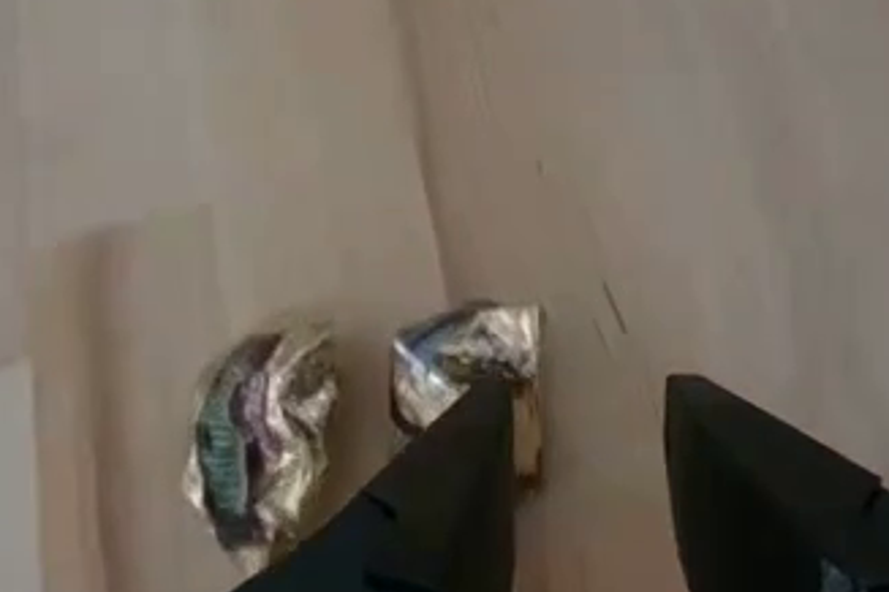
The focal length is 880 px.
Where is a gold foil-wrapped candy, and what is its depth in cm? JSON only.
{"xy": [270, 389], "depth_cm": 15.7}
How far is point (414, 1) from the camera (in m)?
0.20
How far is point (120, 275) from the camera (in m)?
0.19
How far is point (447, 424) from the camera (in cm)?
9.0
